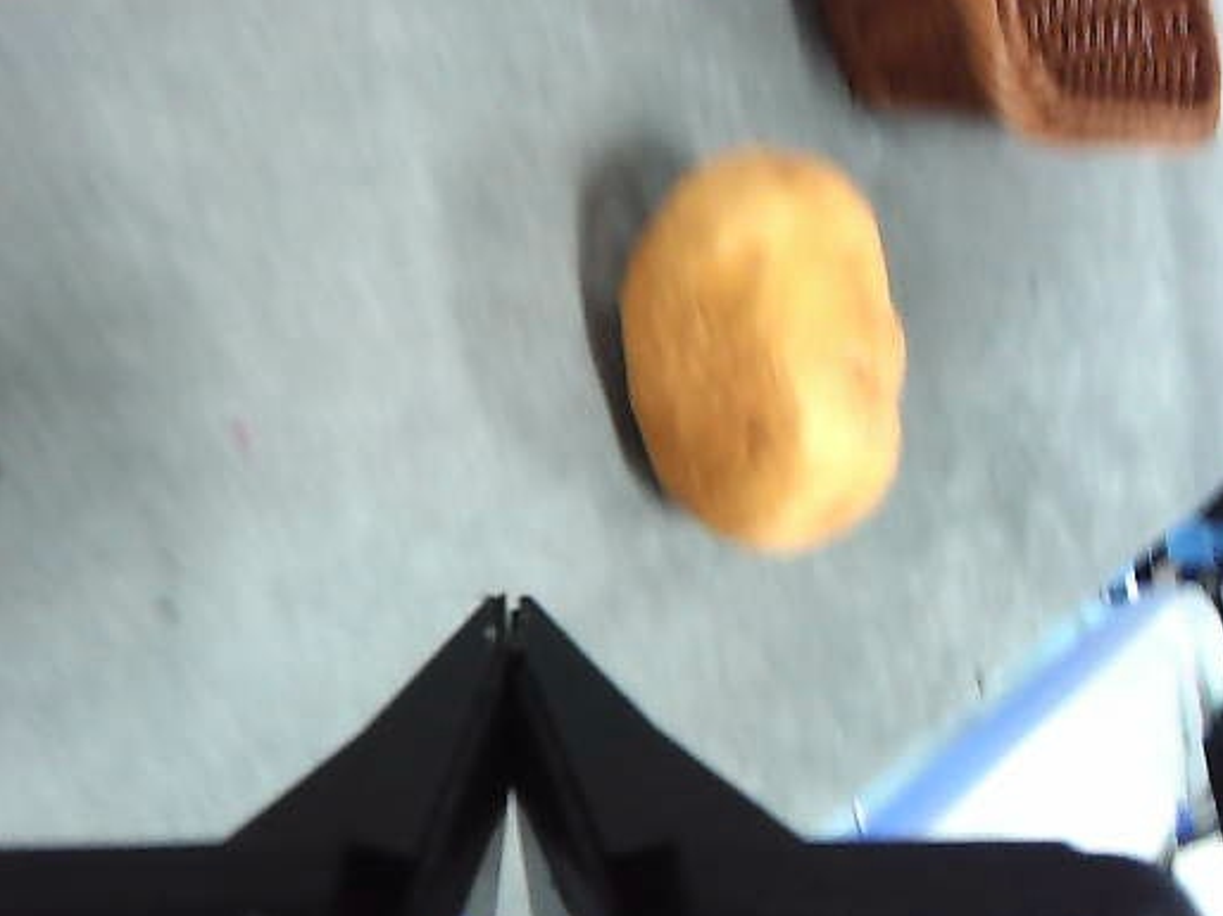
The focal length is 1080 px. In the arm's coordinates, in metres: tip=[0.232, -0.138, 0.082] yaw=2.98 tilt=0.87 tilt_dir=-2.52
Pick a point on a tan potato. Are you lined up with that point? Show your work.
Tan potato: pixel (762, 331)
Spot straight below the gripper: (241, 640)
Gap right in the picture ~ 0.087 m
Gap up in the picture ~ 0.060 m
Picture right, in the arm's axes = (cos(yaw), sin(yaw)) = (cos(2.98), sin(2.98)) = (-0.987, 0.161)
Picture up, in the arm's axes = (-sin(yaw), cos(yaw)) = (-0.161, -0.987)
Move = gap right * picture right + gap up * picture up = 0.087 * (-0.987, 0.161) + 0.060 * (-0.161, -0.987) = (-0.096, -0.045) m
Target = tip + move = (0.232, -0.138) + (-0.096, -0.045) = (0.136, -0.183) m
Length of the move = sqrt((-0.096)**2 + (-0.045)**2) = 0.106 m
Lined up (within 0.02 m)? 0.106 >= 0.02, so no
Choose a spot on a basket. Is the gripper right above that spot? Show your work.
Basket: pixel (979, 20)
Spot straight below the gripper: (241, 640)
Gap right in the picture ~ 0.169 m
Gap up in the picture ~ 0.155 m
Picture right, in the arm's axes = (cos(yaw), sin(yaw)) = (cos(2.98), sin(2.98)) = (-0.987, 0.161)
Picture up, in the arm's axes = (-sin(yaw), cos(yaw)) = (-0.161, -0.987)
Move = gap right * picture right + gap up * picture up = 0.169 * (-0.987, 0.161) + 0.155 * (-0.161, -0.987) = (-0.192, -0.126) m
Target = tip + move = (0.232, -0.138) + (-0.192, -0.126) = (0.040, -0.264) m
Length of the move = sqrt((-0.192)**2 + (-0.126)**2) = 0.230 m
Lined up (within 0.02 m)? 0.230 >= 0.02, so no
